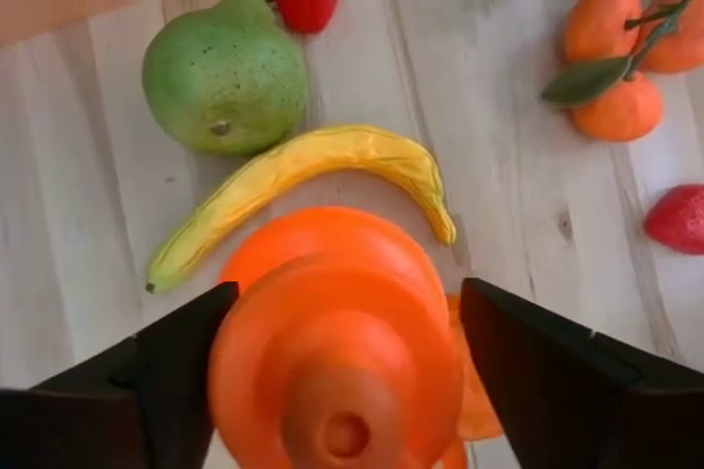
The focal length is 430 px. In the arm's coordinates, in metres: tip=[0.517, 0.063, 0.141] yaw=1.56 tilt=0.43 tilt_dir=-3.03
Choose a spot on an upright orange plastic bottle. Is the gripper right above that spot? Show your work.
Upright orange plastic bottle: pixel (335, 340)
Going straight down, the gripper lands at: (362, 304)
Offset right in the picture ≈ -0.006 m
Offset up in the picture ≈ -0.002 m
Picture right, in the arm's axes = (cos(yaw), sin(yaw)) = (cos(1.56), sin(1.56)) = (0.011, 1.000)
Picture up, in the arm's axes = (-sin(yaw), cos(yaw)) = (-1.000, 0.011)
Move = offset right · picture right + offset up · picture up = -0.006 · (0.011, 1.000) + (-0.002) · (-1.000, 0.011) = (0.002, -0.006) m
Goal = tip + move = (0.517, 0.063) + (0.002, -0.006) = (0.519, 0.057) m
Distance to move = √(0.002² + (-0.006)²) = 0.006 m
Lined up (within 0.02 m)? 0.006 < 0.02, so yes
